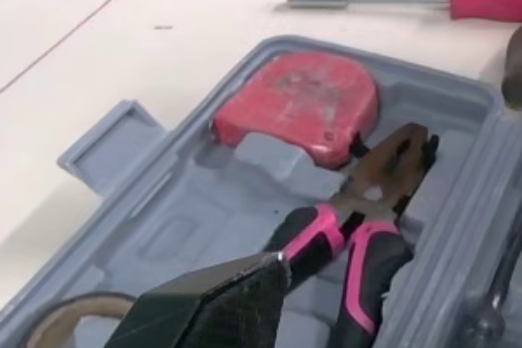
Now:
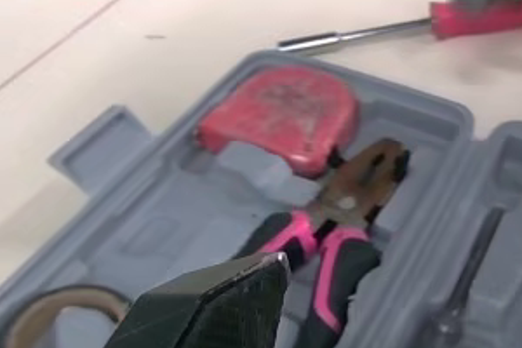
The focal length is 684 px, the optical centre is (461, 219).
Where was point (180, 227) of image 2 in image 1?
[199, 226]
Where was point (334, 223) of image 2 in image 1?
[362, 216]
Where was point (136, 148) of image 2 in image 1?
[149, 145]
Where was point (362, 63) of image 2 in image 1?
[381, 44]
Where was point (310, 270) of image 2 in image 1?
[338, 267]
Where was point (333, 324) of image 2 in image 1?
[366, 324]
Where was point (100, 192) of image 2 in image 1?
[113, 193]
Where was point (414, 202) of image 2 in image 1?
[446, 190]
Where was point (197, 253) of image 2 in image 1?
[218, 253]
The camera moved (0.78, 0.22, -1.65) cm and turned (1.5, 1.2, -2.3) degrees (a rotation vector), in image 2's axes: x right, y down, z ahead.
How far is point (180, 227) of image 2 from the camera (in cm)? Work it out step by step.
In image 1: (199, 226)
Lens distortion: small
With the camera's turn undone = (199, 226) rotated by (-1.5, -1.2, 2.3) degrees = (182, 233)
Parallax in y = 233 − 227 = 6 px, too small to triangulate
Estimated depth ≈ 26.9 cm
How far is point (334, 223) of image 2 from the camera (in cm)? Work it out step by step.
In image 1: (362, 216)
Lens distortion: small
With the camera's turn undone = (362, 216) rotated by (-1.5, -1.2, 2.3) degrees = (347, 230)
Parallax in x = 347 − 334 = 13 px
Pixels from centre = 347 − 461 = -114 px
Depth = (focal length × move right − pixels from centre × move ahead) / parallax = (684 × 0.78 − (-114) × (-1.65)) / 13 = (533.52 − 188.1) / 13 = 345.42 / 13 = 26.6 cm
